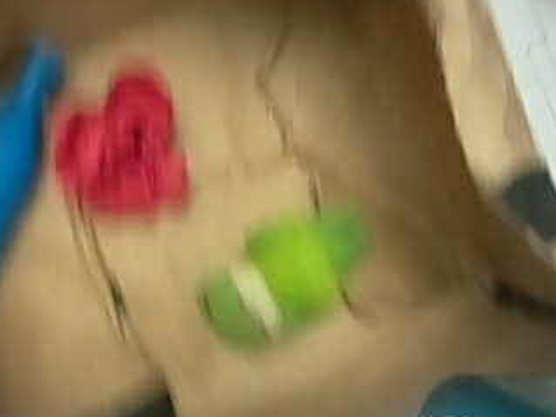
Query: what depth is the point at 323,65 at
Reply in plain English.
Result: The z-distance from the camera to the point at 323,65 is 27.7 cm.
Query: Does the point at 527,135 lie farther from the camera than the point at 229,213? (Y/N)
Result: N
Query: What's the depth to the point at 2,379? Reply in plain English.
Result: The camera sees the point at 2,379 at a depth of 22.8 cm.
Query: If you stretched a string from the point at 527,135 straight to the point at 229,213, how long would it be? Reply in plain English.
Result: Straight-line distance, the point at 527,135 to the point at 229,213: 13.5 cm.
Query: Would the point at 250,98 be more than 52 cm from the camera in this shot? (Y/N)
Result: N
